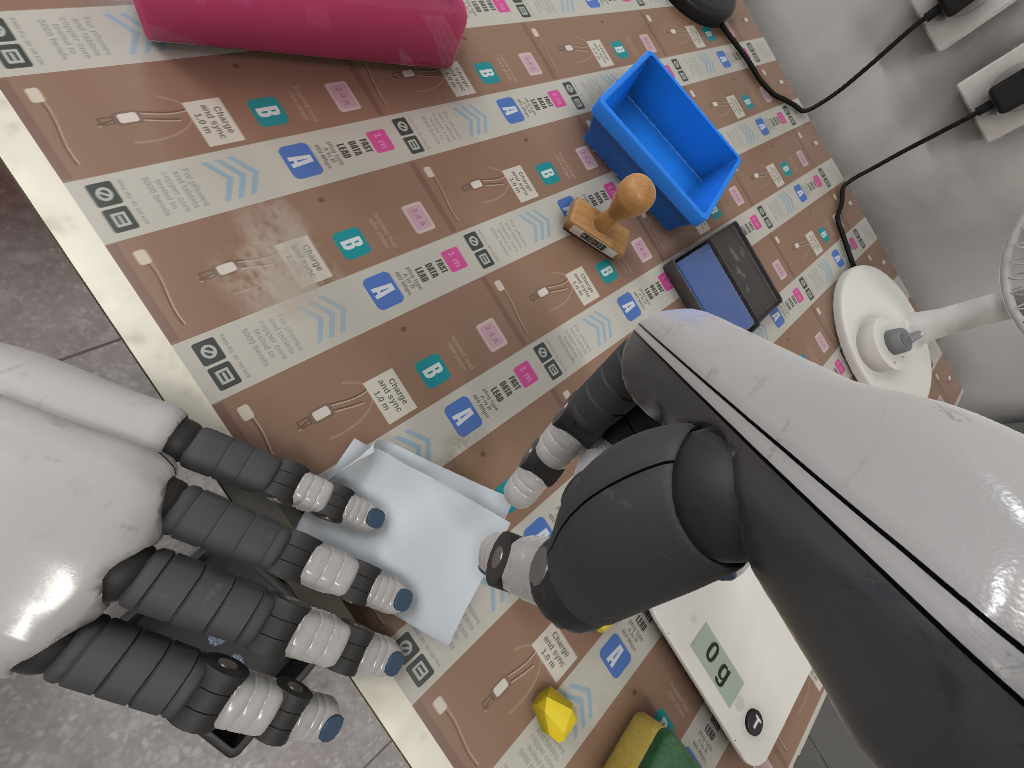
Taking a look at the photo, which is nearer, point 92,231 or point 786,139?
point 92,231

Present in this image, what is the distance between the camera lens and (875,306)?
1.785ft

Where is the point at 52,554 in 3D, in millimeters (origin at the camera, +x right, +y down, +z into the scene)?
(-173, 64, 158)

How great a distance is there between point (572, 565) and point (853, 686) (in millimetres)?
66

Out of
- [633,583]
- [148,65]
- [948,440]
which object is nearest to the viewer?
[948,440]

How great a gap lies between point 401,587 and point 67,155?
307 millimetres

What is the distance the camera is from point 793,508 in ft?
0.243

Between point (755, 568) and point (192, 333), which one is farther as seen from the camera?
point (192, 333)

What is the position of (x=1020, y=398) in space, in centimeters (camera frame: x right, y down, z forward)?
(79.4, 2.3, 65.4)

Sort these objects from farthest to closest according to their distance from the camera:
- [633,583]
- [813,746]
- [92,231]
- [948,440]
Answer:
[813,746] → [92,231] → [633,583] → [948,440]

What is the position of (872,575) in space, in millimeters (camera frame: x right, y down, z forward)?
(53, 28, 62)

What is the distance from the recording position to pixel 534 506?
30.9cm

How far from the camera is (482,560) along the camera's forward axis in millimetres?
208

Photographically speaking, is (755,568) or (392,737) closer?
(755,568)

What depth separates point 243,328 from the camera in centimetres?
25.3

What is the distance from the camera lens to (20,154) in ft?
0.741

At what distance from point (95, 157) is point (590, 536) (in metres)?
0.336

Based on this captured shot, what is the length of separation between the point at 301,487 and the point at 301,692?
0.100 m

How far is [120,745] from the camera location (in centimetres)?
70.0

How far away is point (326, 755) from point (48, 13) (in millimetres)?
1100

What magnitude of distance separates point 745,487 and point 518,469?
16.3 centimetres

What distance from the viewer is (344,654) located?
21.5 cm

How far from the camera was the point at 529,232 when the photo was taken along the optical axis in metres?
0.363
